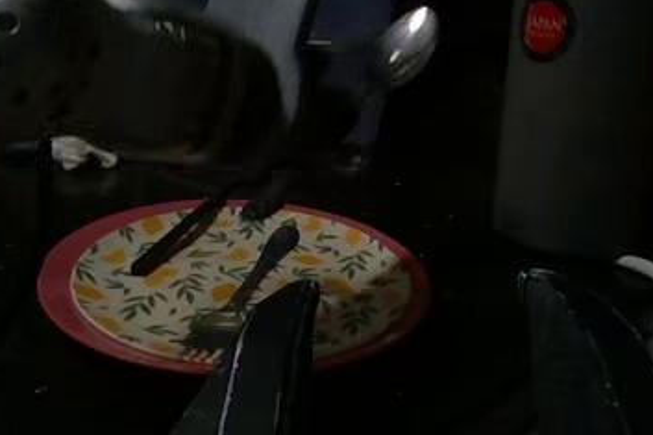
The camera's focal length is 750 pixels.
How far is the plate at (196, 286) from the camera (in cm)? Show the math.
Real span ≈ 21.7 cm
Endpoints: (37, 286), (428, 286)
Span in the image = 428 - 37 = 391 px
Distance from the camera = focal length · real span / span in the image = 750 · 21.7 / 391 = 41.6 cm
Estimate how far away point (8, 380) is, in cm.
33.8
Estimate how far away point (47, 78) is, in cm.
22.5
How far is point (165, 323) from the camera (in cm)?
39.8
